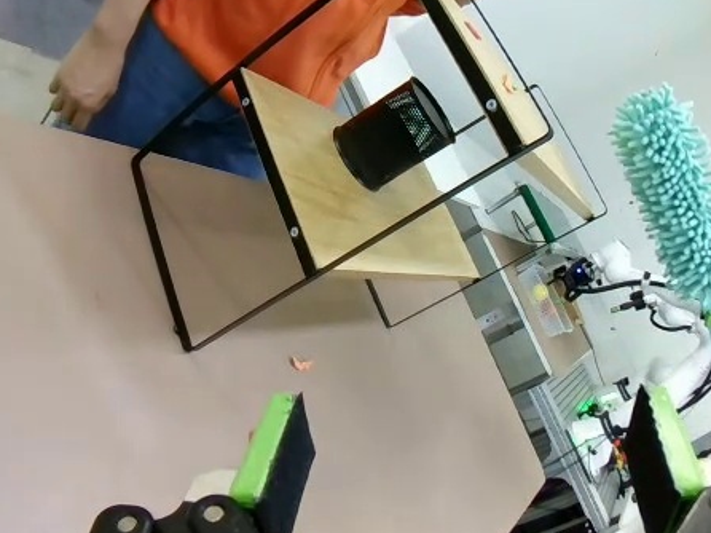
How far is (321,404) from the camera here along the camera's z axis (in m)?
0.654

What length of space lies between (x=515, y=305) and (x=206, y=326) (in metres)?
1.274

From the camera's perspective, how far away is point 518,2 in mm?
2153

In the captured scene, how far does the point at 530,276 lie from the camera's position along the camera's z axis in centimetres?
188.2

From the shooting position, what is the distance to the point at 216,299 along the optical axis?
588mm

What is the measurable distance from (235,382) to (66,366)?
0.188 metres

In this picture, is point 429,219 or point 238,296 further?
point 429,219

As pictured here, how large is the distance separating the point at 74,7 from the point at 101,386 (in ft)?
5.276

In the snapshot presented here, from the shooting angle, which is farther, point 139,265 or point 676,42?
point 676,42

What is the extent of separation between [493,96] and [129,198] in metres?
0.362

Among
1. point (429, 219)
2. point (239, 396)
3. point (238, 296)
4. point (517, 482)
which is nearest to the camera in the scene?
point (239, 396)

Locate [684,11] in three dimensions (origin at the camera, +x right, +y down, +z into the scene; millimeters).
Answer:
(1730, -1342, 2502)

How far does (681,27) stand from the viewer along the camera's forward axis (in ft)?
8.570

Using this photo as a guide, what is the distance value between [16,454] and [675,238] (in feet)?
2.274

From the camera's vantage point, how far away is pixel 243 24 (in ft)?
2.022

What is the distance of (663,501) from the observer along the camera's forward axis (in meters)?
0.103

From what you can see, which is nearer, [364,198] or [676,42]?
[364,198]

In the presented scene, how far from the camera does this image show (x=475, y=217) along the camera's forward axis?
1641 millimetres

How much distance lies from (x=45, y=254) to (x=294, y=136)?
237 millimetres

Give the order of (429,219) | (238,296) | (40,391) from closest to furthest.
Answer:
1. (40,391)
2. (238,296)
3. (429,219)

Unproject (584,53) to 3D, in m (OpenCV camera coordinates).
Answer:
(1.127, -1.054, 2.577)

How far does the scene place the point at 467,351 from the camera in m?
1.186

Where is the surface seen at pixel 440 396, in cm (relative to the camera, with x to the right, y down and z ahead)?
(14.3, 22.1, 95.8)
